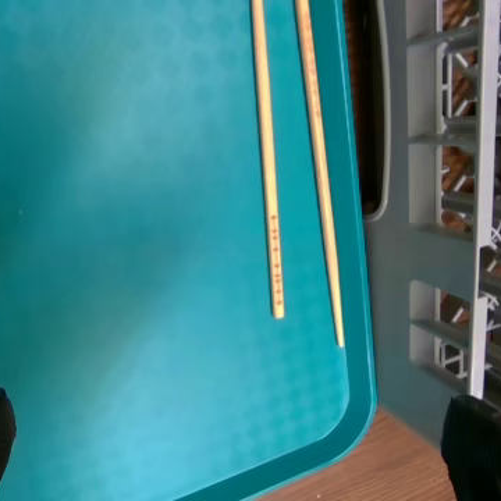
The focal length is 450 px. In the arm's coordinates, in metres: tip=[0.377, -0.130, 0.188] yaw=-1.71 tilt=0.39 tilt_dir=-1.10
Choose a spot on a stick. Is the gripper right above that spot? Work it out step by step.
Stick: pixel (260, 46)
Where the gripper would land: (125, 236)
Offset right in the image ≈ 0.081 m
Offset up in the image ≈ 0.110 m
Image right, in the arm's axes = (cos(yaw), sin(yaw)) = (cos(-1.71), sin(-1.71)) = (-0.139, -0.990)
Image up, in the arm's axes = (-sin(yaw), cos(yaw)) = (0.990, -0.139)
Move = offset right × image right + offset up × image up = 0.081 × (-0.139, -0.990) + 0.110 × (0.990, -0.139) = (0.098, -0.095) m
Target = tip + move = (0.377, -0.130) + (0.098, -0.095) = (0.475, -0.225) m
Distance to move = √(0.098² + (-0.095)²) = 0.136 m
Lined up (within 0.02 m)? 0.136 ≥ 0.02, so no
